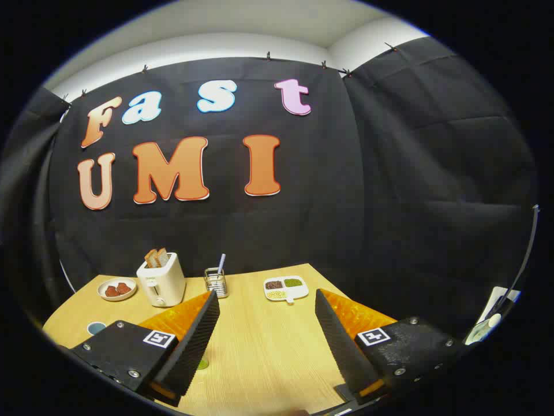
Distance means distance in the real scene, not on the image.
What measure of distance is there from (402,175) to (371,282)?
625 millimetres

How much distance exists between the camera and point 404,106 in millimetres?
579

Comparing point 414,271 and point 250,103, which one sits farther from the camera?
point 250,103

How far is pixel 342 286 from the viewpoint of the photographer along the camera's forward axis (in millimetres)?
928

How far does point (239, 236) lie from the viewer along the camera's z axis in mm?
797

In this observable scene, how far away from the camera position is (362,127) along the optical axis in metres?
0.820

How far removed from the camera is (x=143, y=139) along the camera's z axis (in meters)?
0.655

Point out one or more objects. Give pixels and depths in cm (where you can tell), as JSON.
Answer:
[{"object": "white divided dish", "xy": [285, 288], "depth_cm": 60.6}, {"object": "toaster", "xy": [160, 279], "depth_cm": 46.3}, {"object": "small plate", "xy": [117, 289], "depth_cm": 50.0}, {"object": "small round bluish disc", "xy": [96, 328]}, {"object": "straw", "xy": [221, 262], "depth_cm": 66.1}]

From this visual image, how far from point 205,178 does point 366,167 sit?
750mm

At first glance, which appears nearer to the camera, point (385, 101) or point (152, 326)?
point (152, 326)

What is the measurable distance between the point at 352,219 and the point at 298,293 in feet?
1.707

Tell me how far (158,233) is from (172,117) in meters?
0.611

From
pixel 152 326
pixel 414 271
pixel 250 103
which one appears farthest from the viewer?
pixel 250 103

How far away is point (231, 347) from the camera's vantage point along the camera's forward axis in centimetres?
32.2

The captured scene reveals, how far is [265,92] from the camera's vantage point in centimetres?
76.7

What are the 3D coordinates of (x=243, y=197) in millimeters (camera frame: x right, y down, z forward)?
(-141, -52, 787)

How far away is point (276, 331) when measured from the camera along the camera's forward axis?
0.397 m

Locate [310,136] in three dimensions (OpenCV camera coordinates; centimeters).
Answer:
(16.2, -38.9, 83.3)
